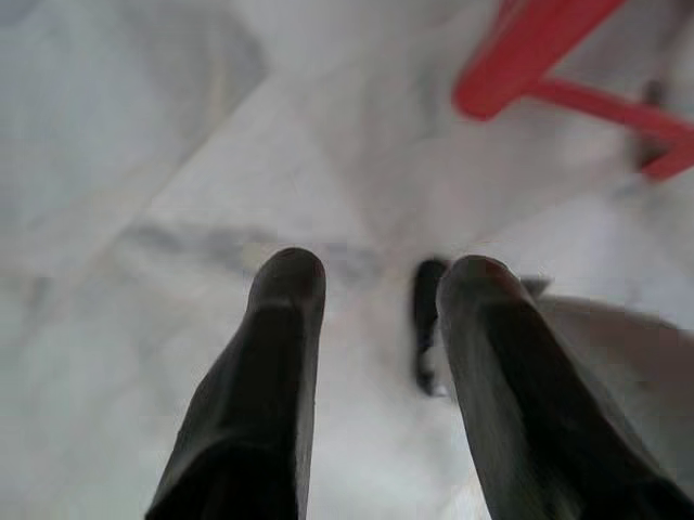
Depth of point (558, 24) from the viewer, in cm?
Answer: 38.9
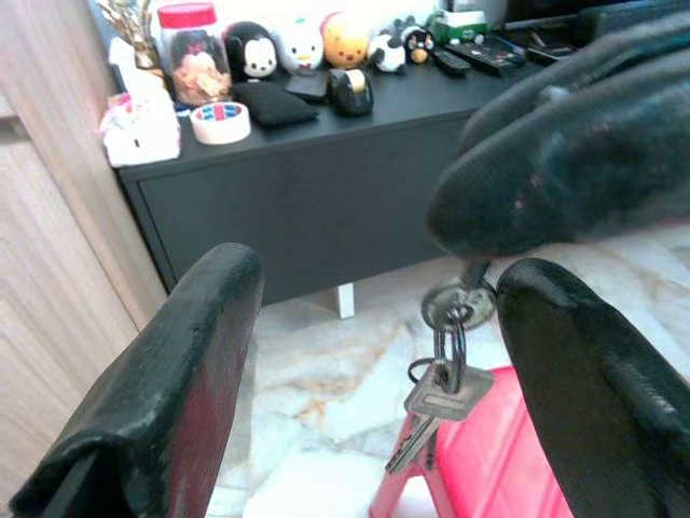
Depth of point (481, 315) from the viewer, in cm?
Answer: 10.7
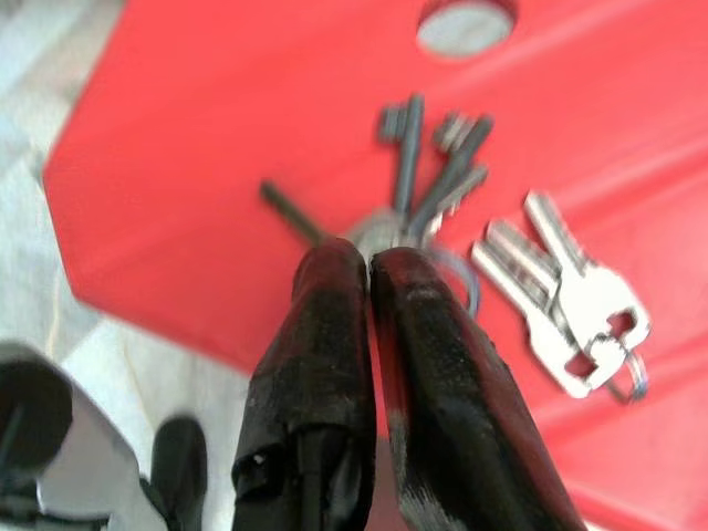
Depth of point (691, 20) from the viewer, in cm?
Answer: 12.9
